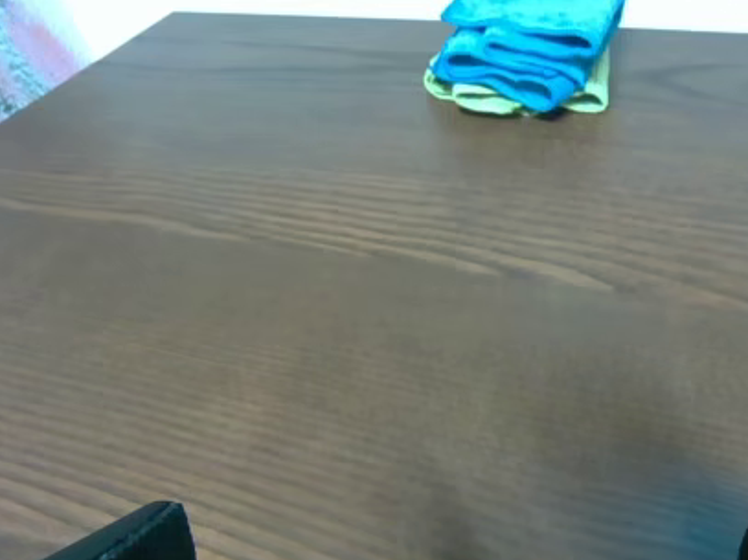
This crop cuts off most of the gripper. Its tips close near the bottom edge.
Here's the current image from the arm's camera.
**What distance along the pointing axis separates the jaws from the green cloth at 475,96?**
~39.5 centimeters

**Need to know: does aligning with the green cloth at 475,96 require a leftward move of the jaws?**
no

